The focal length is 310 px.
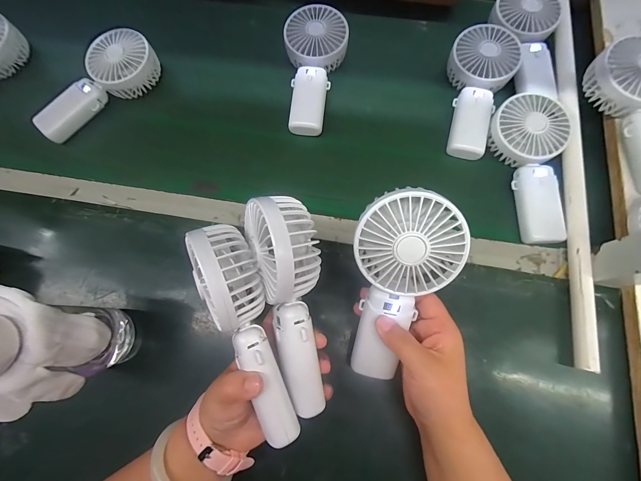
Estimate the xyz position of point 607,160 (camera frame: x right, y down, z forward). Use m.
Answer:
(0.353, -0.099, 0.377)

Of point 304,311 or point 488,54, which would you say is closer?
point 304,311

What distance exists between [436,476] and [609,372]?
223 mm

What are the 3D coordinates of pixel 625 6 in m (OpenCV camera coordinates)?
(0.420, -0.321, 0.422)

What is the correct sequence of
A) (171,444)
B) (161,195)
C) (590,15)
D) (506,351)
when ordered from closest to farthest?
(171,444), (506,351), (161,195), (590,15)

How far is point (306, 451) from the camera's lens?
30.8cm

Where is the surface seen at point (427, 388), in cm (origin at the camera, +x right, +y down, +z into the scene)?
(8.5, 11.7, 24.3)

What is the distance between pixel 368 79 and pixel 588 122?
11.49 inches

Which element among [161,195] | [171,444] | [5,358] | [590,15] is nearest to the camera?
[5,358]

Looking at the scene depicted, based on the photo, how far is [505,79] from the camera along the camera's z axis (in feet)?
1.301

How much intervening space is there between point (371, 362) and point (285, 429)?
9.6cm

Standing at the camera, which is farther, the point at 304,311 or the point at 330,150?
the point at 330,150

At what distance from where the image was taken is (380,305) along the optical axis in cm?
27.3

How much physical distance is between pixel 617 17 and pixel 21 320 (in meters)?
0.738

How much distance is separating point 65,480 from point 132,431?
0.069m

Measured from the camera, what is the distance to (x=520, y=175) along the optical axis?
368 mm

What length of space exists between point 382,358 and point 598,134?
1.289 ft

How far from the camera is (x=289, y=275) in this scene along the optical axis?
0.225 meters

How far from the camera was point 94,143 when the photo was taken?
456mm

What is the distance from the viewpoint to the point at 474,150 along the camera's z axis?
1.262 ft

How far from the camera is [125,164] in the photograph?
502mm

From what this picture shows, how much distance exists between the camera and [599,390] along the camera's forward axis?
0.311 meters

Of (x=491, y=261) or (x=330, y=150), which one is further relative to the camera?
(x=330, y=150)
